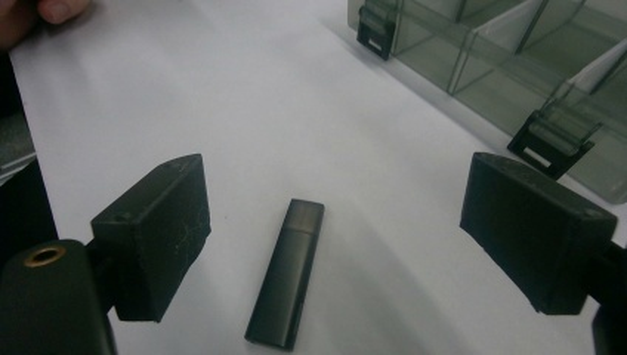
How far is the black stick at (287,272) from where the picture was taken? Give it in millimetres. Return JSON. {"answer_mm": 126}
please estimate depth for the surface at (617,164)
Give it in millimetres. Return JSON. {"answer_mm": 132}
Quick one: how much further out is the surface at (142,144) than the surface at (235,293)? Give it in millimetres. Return JSON. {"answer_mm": 48}
How far does the surface at (157,114) lie from the point of view of this shot? Give it in millimetres. Return JSON. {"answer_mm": 191}
